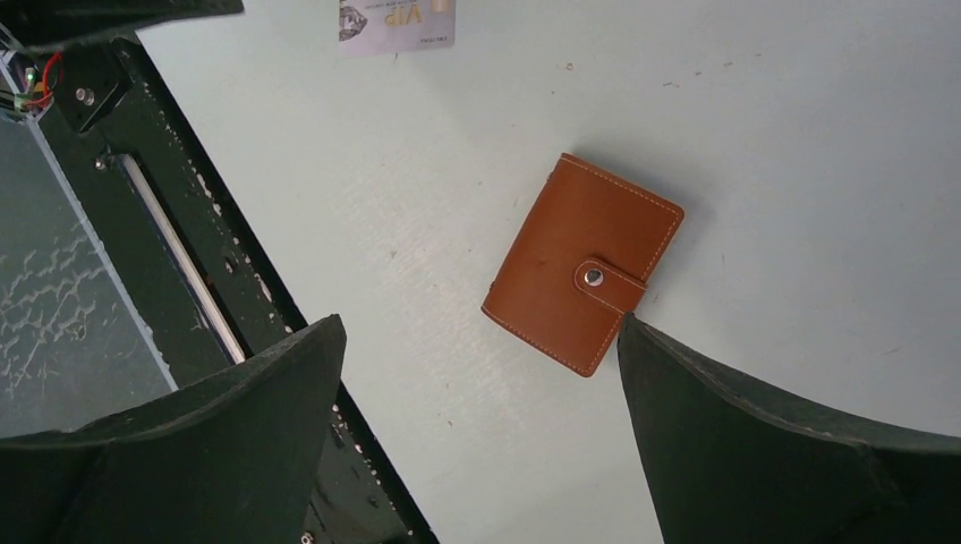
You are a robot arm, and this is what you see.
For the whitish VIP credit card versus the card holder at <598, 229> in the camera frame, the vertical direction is up.
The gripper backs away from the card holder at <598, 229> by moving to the left.
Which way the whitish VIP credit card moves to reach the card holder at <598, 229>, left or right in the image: right.
